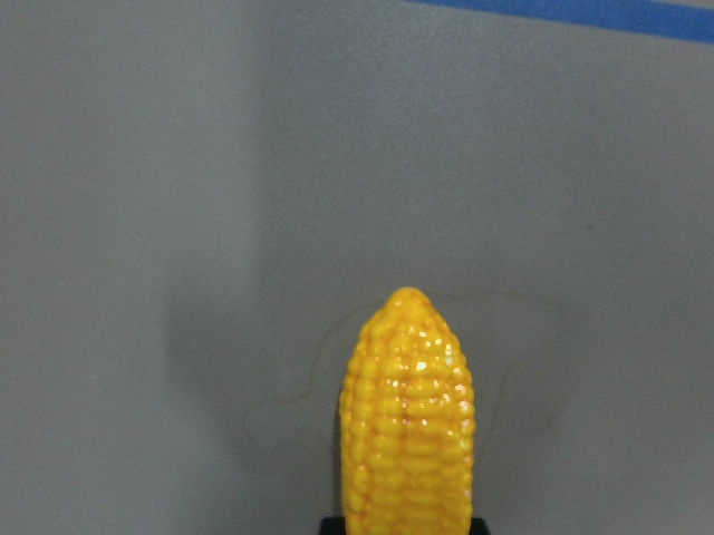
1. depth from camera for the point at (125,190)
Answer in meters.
0.164 meters
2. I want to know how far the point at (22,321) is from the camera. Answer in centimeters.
16.9 centimeters
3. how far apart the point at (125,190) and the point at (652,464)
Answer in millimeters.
194 millimeters
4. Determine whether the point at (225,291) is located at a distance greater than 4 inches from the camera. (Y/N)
Y
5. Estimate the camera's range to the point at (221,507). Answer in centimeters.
17.3 centimeters
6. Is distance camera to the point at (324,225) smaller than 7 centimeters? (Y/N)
N
